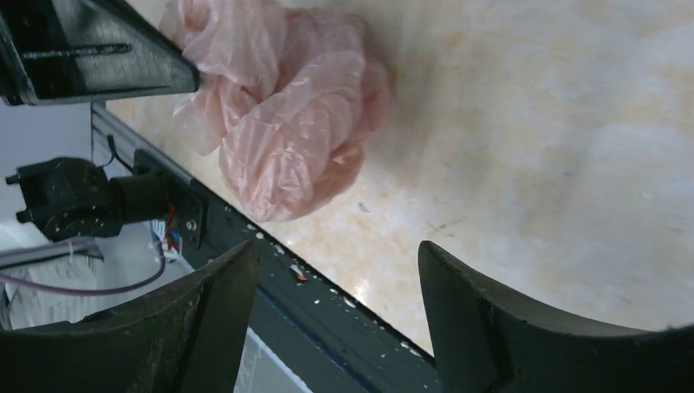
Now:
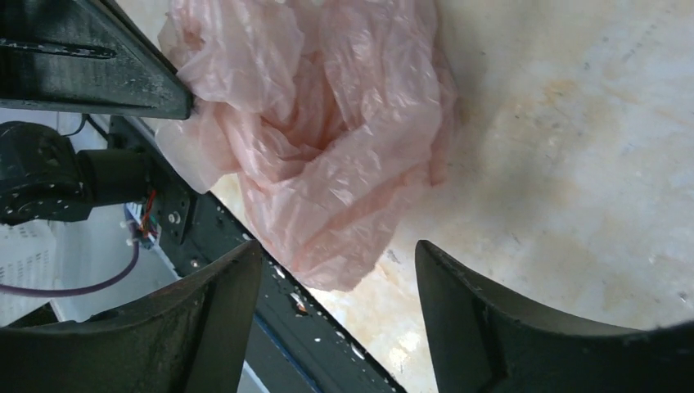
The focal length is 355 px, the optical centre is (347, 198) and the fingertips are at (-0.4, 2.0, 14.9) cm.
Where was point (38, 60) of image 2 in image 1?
[79, 62]
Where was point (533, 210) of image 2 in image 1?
[453, 137]
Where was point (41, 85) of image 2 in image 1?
[86, 82]
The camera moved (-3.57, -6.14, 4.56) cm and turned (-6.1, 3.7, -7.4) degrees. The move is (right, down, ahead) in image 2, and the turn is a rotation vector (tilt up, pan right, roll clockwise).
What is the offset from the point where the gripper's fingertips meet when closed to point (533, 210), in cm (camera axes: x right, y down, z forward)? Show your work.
In image 1: (453, 137)
Lens distortion: small
Without the rotation = (453, 137) rotated by (6.1, -3.7, 7.4) degrees = (440, 112)
Shift in y = 112 - 210 = -98 px
Pixels from centre = 112 - 198 = -86 px
Depth = (focal length * move down - pixels from centre * move ahead) / shift = (355 * (-6.14) - (-86) * 4.56) / (-98) = (-2179.7 - (-392.16)) / (-98) = -1787.54 / (-98) = 18.2 cm
Right of the camera = (x - centre x) * depth / focal length = (533 - 347) * 18.2 / 355 = 9.5 cm
Down from the camera = (y - centre y) * depth / focal length = (210 - 198) * 18.2 / 355 = 0.6 cm
From the fingertips = (right, down, depth) - fingertips = (9.5, 0.6, 18.2) - (-0.4, 2.0, 14.9) = (9.9, -1.4, 3.3) cm
Between the fingers? no
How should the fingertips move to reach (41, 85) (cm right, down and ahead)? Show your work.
In image 1: (86, 82)
Lens distortion: small
Without the rotation = (86, 82) rotated by (6.1, -3.7, 7.4) degrees = (57, -7)
Shift in y = -7 - 85 = -92 px
Pixels from centre = -7 - 198 = -205 px
Depth = (focal length * move down - pixels from centre * move ahead) / shift = (355 * (-6.14) - (-205) * 4.56) / (-92) = (-2179.7 - (-934.8)) / (-92) = -1244.9 / (-92) = 13.5 cm
Right of the camera ~ -11.8 cm
Down from the camera ~ -4.4 cm
From the fingertips = (right, down, depth) - fingertips = (-11.8, -4.4, 13.5) - (-0.4, 2.0, 14.9) = (-11.4, -6.4, -1.4) cm
Between the fingers? no
